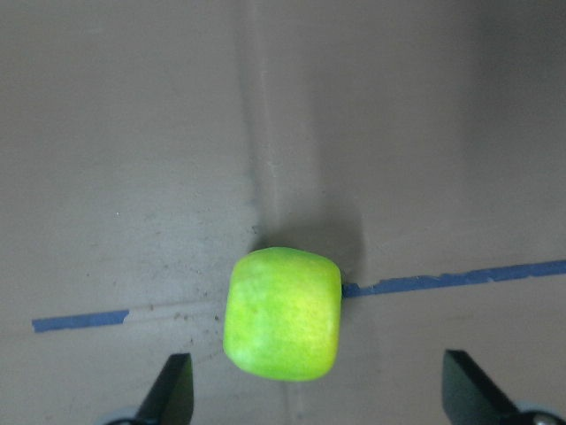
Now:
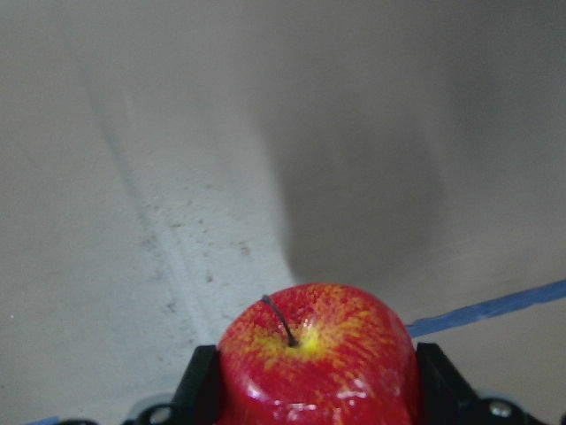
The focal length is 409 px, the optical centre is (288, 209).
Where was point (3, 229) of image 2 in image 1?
[135, 140]
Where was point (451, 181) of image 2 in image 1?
[487, 170]
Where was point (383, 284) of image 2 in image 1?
[423, 240]
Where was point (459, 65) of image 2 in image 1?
[508, 88]
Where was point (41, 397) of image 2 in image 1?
[119, 289]
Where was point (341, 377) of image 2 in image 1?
moved
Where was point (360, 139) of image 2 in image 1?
[429, 126]
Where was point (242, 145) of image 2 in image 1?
[343, 113]
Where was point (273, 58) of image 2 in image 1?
[381, 55]
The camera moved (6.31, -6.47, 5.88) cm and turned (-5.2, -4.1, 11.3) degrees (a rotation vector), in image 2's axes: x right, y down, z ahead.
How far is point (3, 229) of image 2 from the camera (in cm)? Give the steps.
Match in image 1: (135, 140)
Lens distortion: small
Without the rotation = (135, 140) rotated by (5.2, 4.1, -11.3) degrees = (151, 132)
Disparity in x = 151 - 3 = 148 px
Pixels from centre = 151 - 288 = -137 px
Depth = (focal length · move right - pixels from centre · move ahead) / disparity = (409 · 6.31 - (-137) · 5.88) / 148 = (2580.79 - (-805.56)) / 148 = 3386.35 / 148 = 22.9 cm
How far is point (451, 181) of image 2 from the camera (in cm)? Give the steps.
Match in image 1: (487, 170)
Lens distortion: small
Without the rotation = (487, 170) rotated by (5.2, 4.1, -11.3) degrees = (512, 86)
Disparity in y = 86 - 181 = -95 px
Pixels from centre = 86 - 209 = -123 px
Depth = (focal length · move down - pixels from centre · move ahead) / disparity = (409 · (-6.47) - (-123) · 5.88) / (-95) = (-2646.23 - (-723.24)) / (-95) = -1922.99 / (-95) = 20.2 cm
